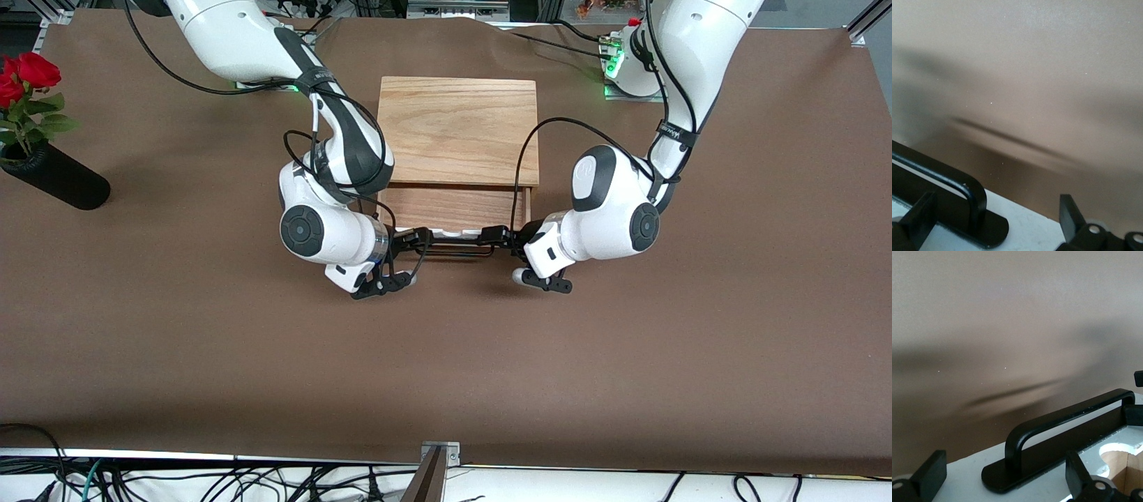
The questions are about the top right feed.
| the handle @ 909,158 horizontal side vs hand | left |
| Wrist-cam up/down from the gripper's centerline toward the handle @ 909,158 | up |
